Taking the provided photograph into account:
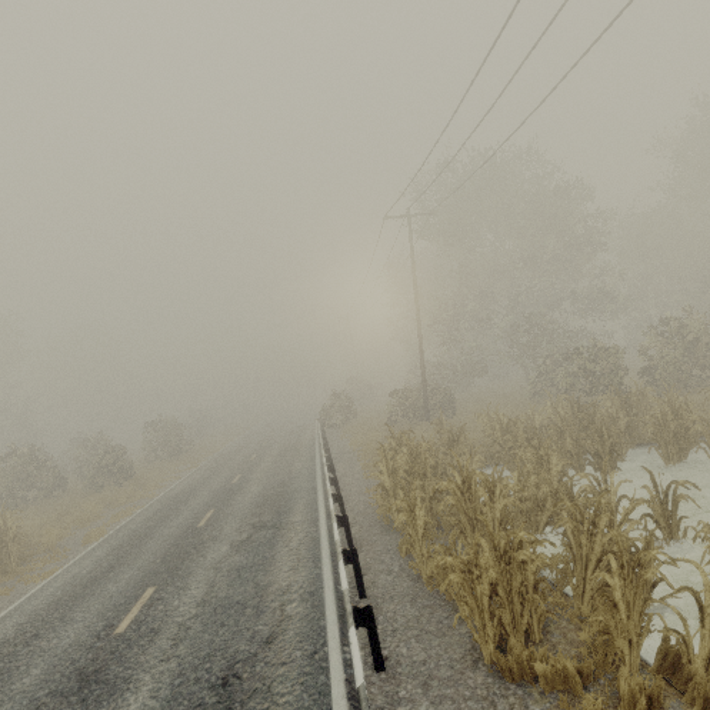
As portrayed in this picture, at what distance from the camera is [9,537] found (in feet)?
47.0

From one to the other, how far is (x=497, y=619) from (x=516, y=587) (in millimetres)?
462

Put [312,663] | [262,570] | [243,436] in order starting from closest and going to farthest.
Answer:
[312,663], [262,570], [243,436]

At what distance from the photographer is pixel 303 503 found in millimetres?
14055

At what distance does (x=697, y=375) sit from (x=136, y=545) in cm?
2500

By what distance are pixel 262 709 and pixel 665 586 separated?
6740 mm

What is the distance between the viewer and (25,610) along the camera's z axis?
10.1m

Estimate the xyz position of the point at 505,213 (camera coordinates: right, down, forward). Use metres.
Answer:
(9.81, -9.11, 29.67)

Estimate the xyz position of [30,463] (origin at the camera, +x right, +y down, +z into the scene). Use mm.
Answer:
(-17304, 5893, 25066)

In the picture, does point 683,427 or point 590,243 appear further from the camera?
point 590,243

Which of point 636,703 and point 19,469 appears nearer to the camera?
point 636,703

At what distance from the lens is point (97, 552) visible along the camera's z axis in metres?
13.6

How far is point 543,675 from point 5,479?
92.8ft

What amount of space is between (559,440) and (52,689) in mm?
12559

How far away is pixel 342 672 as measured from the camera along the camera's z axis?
18.6 feet

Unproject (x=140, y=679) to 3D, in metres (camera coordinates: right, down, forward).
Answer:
(-2.95, 4.51, 6.30)

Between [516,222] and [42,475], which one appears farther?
[516,222]

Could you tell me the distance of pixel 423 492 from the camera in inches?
394

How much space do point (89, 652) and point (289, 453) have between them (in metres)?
17.6

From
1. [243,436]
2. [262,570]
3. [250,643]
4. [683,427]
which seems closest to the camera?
[250,643]

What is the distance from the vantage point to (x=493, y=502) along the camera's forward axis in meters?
7.59
